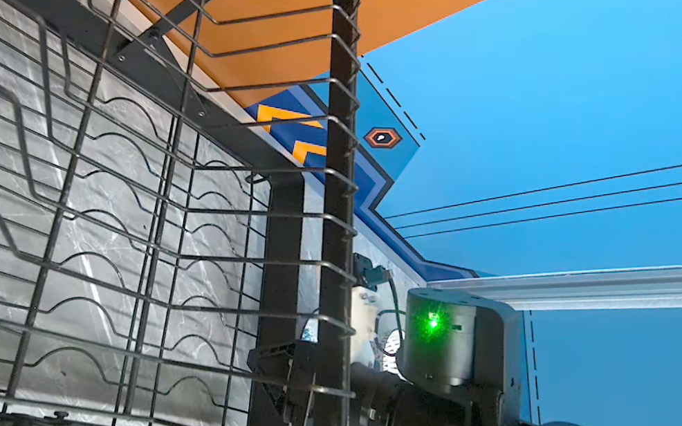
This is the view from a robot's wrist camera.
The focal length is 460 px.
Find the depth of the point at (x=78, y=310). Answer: Approximately 34.9 cm.
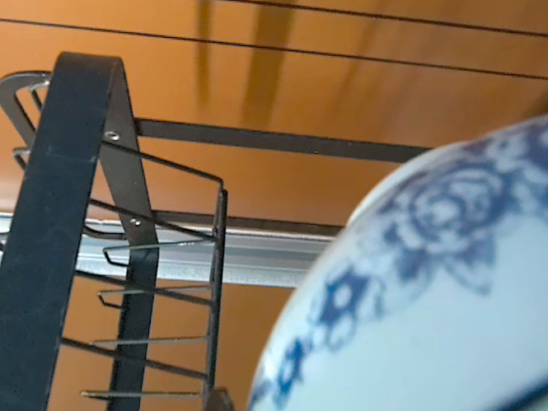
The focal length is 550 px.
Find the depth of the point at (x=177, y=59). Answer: Approximately 32.9 cm.
